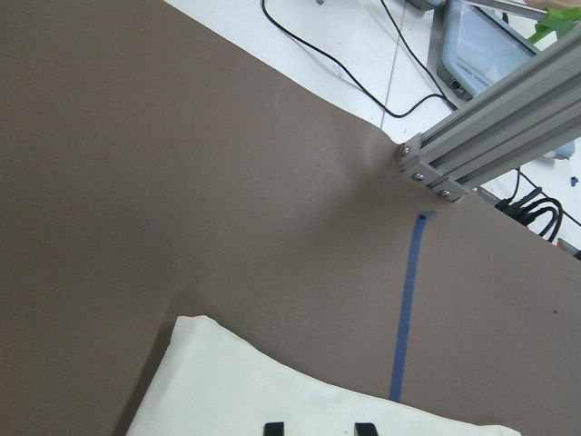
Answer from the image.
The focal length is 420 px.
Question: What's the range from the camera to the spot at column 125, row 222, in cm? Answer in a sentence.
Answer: Relative to the camera, the spot at column 125, row 222 sits at a depth of 25.1 centimeters.

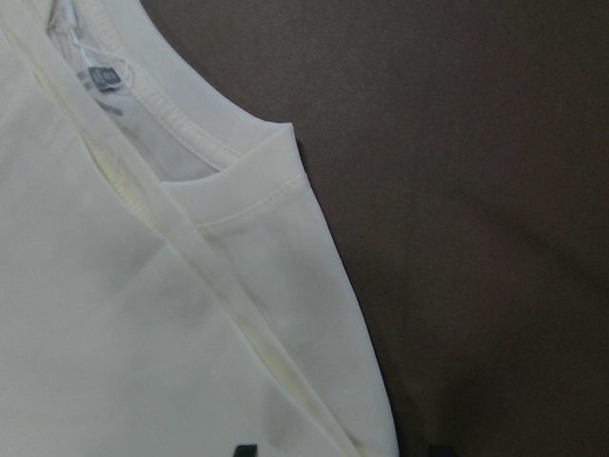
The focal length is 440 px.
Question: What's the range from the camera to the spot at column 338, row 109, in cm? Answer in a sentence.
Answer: Relative to the camera, the spot at column 338, row 109 sits at a depth of 18.1 centimeters.

